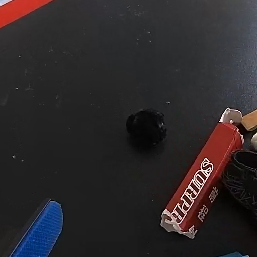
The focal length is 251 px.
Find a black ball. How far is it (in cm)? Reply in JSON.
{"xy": [147, 124], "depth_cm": 16.4}
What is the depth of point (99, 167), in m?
0.166
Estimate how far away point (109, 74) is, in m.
0.212
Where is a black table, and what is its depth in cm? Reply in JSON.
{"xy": [40, 69], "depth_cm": 21.6}
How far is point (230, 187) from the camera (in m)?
0.144
